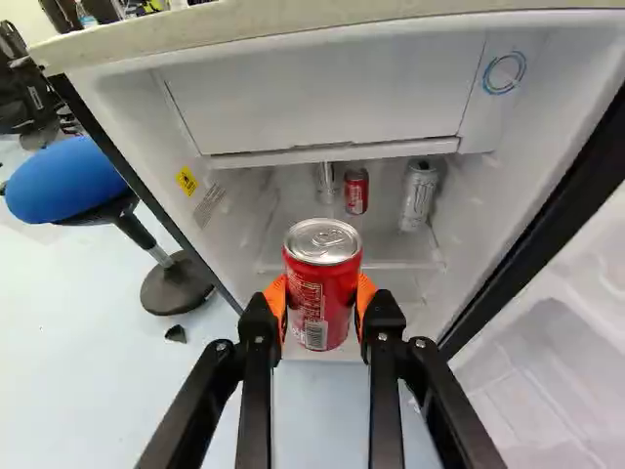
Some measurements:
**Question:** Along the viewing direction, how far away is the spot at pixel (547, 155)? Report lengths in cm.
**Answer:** Roughly 21.9 cm.

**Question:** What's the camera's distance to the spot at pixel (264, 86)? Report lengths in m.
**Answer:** Roughly 0.249 m.

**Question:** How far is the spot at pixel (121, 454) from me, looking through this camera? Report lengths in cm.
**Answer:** Roughly 61.7 cm.

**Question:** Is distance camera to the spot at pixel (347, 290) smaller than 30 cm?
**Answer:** Yes.

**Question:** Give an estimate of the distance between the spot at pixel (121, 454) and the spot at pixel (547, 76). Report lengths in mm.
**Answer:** Roughly 1138 mm.

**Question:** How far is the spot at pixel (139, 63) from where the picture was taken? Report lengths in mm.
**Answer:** Roughly 173 mm.

